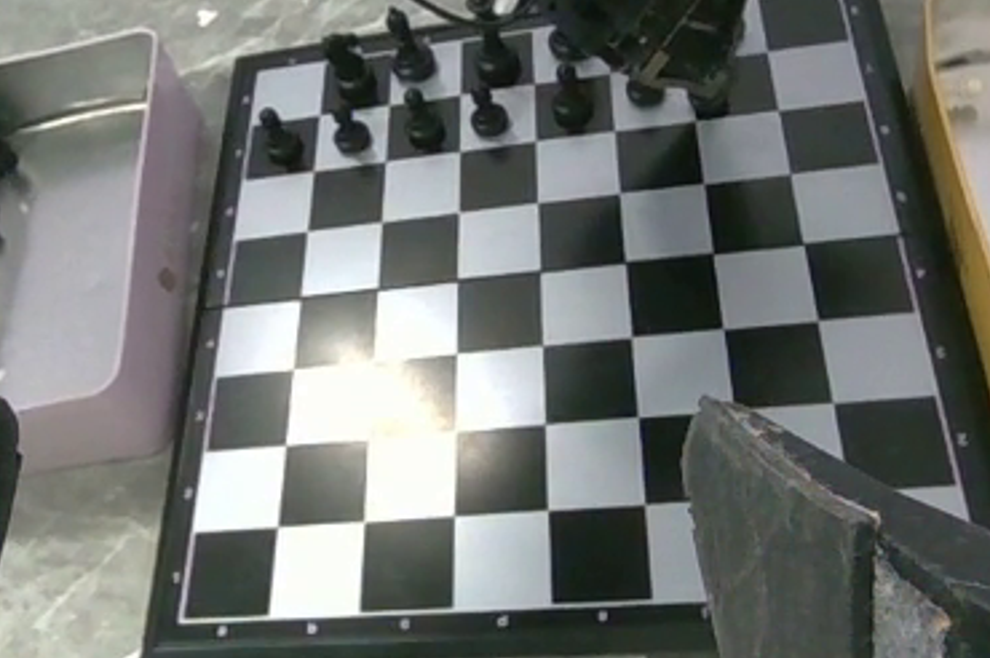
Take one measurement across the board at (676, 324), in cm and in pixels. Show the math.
Physical size ≈ 28.0 cm
Edge pixels: (185, 399), (955, 283)
Size in the image = √((955 - 185)² + (399 - 283)²) = 779 px
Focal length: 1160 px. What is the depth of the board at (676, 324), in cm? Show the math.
Depth = focal length × physical size / size in the image = 1160 × 28.0 / 779 = 41.7 cm
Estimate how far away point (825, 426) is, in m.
0.377
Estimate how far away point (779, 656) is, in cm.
11.3
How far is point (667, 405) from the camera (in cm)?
39.5
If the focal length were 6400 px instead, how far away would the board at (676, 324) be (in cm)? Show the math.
Depth = focal length × physical size / size in the image = 6400 × 28.0 / 779 = 230.0 cm
